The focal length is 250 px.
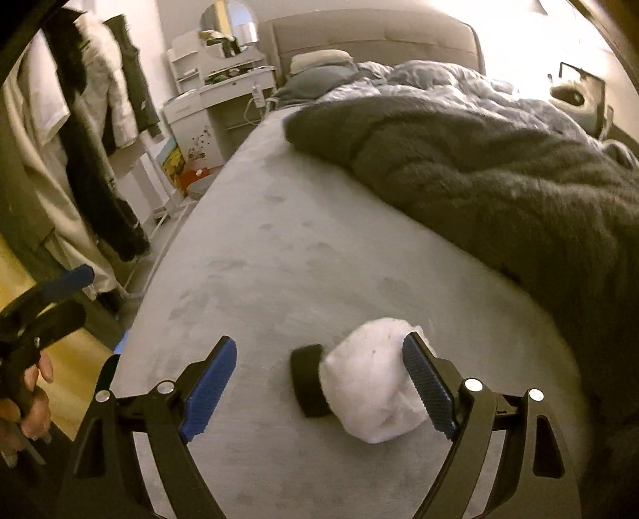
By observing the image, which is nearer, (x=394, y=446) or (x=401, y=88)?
(x=394, y=446)

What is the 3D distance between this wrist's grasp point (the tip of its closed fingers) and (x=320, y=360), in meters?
0.023

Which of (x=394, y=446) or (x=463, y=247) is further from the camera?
(x=463, y=247)

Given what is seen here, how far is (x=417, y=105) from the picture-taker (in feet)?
0.764

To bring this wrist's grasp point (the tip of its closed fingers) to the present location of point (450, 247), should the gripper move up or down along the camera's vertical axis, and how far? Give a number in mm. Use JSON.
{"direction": "up", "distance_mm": 56}

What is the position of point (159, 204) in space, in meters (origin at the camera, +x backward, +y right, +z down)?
(-1.218, -0.967, -0.391)

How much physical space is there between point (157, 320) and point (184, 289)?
0.150 feet

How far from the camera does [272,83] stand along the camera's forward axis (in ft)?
3.759

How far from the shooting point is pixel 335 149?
0.314 metres

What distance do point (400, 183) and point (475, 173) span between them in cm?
8.0

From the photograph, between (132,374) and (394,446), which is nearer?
(394,446)

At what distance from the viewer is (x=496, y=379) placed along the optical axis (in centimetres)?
11.9

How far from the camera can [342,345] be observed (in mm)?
123

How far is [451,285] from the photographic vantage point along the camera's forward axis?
177 mm

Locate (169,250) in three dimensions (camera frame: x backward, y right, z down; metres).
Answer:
(-0.300, -0.211, -0.025)

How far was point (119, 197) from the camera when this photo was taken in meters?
0.615

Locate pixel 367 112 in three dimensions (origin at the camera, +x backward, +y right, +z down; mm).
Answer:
(-255, 59, -193)

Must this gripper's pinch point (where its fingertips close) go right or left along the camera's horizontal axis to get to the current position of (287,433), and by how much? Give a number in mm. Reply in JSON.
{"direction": "left", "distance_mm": 20}

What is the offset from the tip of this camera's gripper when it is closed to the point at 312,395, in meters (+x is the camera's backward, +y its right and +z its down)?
(-0.001, -0.005, 0.038)

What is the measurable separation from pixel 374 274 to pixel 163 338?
7.92 inches

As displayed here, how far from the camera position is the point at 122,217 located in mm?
514

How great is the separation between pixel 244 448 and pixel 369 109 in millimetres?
356

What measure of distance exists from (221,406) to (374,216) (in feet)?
0.743

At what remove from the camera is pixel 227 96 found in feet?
3.807

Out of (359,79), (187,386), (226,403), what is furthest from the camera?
(359,79)

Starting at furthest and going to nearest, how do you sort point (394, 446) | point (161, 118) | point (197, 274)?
point (161, 118) → point (197, 274) → point (394, 446)

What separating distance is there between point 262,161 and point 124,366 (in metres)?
0.415
